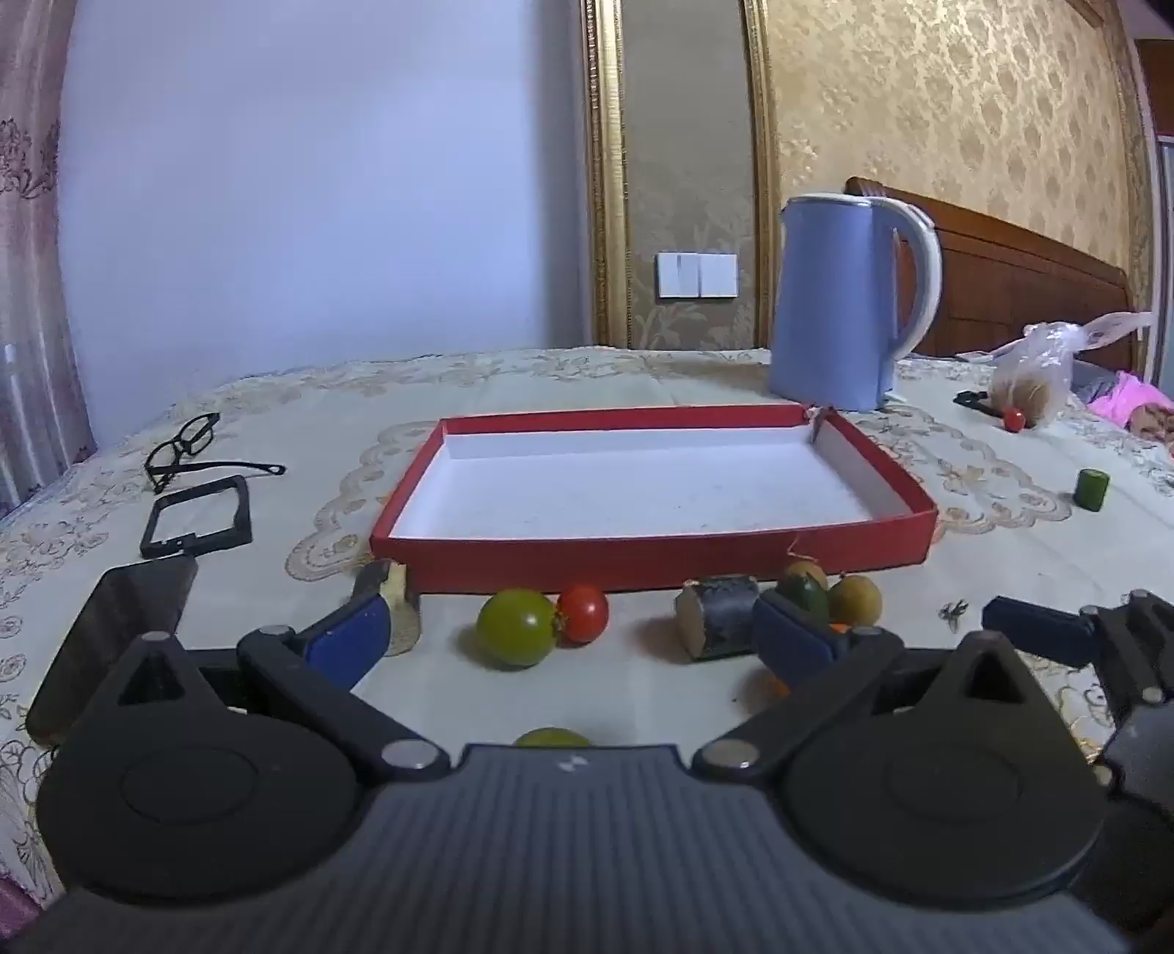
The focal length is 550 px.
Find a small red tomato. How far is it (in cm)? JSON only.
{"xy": [580, 607], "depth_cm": 23.4}
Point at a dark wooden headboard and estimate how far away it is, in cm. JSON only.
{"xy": [1009, 276], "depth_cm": 113.3}
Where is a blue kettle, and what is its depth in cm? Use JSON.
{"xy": [837, 343], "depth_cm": 51.4}
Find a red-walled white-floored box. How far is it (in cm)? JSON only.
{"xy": [633, 498], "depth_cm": 36.5}
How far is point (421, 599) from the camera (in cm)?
27.0
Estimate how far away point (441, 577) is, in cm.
26.7
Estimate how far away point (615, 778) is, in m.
0.054
